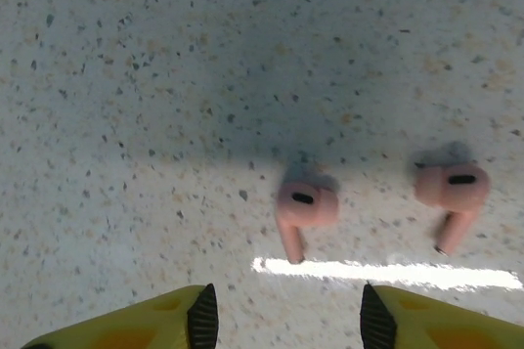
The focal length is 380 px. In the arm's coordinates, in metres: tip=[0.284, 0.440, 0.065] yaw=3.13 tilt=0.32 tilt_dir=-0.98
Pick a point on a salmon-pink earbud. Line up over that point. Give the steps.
Salmon-pink earbud: pixel (304, 205)
Going straight down, the gripper lands at: (313, 230)
Error right in the image: about -0.001 m
Error up in the image: about 0.014 m
Image right, in the arm's axes = (cos(yaw), sin(yaw)) = (cos(3.13), sin(3.13)) = (-1.000, 0.012)
Image up, in the arm's axes = (-sin(yaw), cos(yaw)) = (-0.012, -1.000)
Move = error right * image right + error up * image up = -0.001 * (-1.000, 0.012) + 0.014 * (-0.012, -1.000) = (0.001, -0.014) m
Goal = tip + move = (0.284, 0.440) + (0.001, -0.014) = (0.285, 0.426) m
Length of the move = sqrt(0.001^2 + (-0.014)^2) = 0.014 m
Lined up before the move (within 0.02 m)? 0.014 < 0.02, so yes
